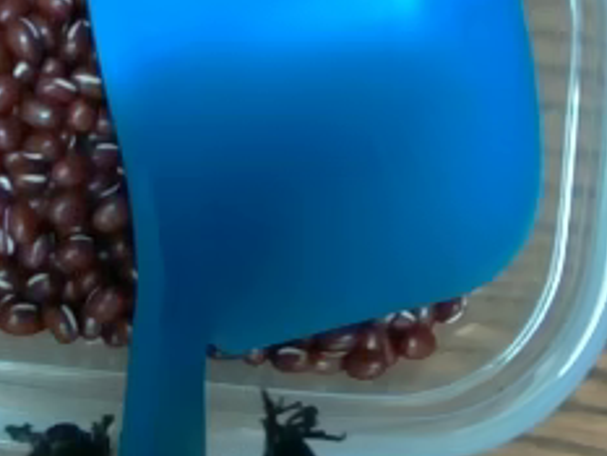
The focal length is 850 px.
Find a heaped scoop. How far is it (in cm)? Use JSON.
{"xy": [308, 19], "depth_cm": 9.6}
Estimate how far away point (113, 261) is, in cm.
15.4
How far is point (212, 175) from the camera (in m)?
0.10
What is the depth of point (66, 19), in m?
0.15
